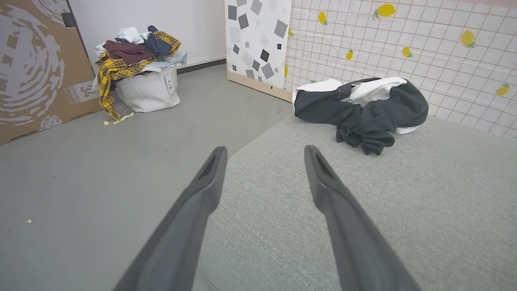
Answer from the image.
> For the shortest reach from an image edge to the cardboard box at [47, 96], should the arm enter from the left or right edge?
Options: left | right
left
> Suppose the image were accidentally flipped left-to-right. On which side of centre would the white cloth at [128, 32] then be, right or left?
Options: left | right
right
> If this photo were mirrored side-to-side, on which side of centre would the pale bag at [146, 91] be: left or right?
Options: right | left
right
